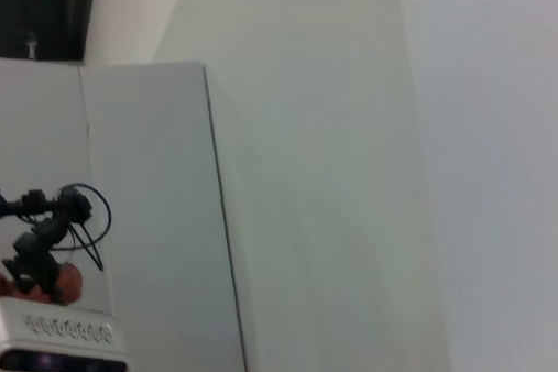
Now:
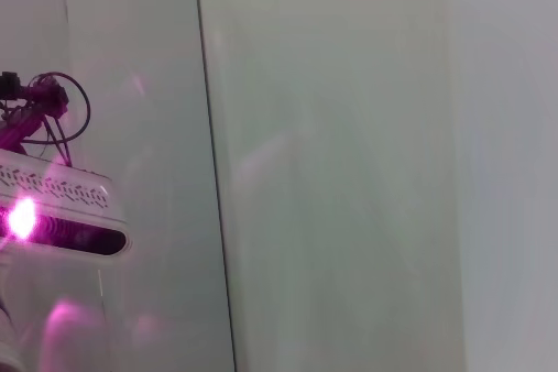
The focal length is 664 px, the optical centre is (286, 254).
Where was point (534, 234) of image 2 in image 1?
[513, 336]
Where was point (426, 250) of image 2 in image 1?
[429, 340]
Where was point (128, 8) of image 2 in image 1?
[144, 120]
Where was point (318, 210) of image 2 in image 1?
[327, 302]
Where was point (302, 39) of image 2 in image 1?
[303, 144]
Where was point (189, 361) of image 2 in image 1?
out of view
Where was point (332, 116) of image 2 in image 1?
[335, 214]
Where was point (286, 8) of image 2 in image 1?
[288, 117]
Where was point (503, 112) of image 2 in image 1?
[475, 225]
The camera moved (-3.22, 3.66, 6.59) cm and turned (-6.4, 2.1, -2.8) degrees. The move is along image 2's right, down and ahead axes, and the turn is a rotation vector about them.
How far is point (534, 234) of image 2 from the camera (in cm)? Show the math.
In image 1: (513, 336)
Lens distortion: small
Without the rotation = (513, 336) rotated by (6.4, -2.1, 2.8) degrees = (482, 271)
Parallax in x = 482 − 534 = -52 px
Pixels from centre = 482 − 286 = 196 px
Depth = (focal length × move right − pixels from centre × move ahead) ÷ parallax = (664 × (-3.22) − 196 × 6.59) ÷ (-52) = (-2138.08 − 1291.64) ÷ (-52) = -3429.72 ÷ (-52) = 66.0 cm
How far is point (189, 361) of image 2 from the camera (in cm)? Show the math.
In image 1: out of view, so can't triangulate
Depth ≈ 202.0 cm
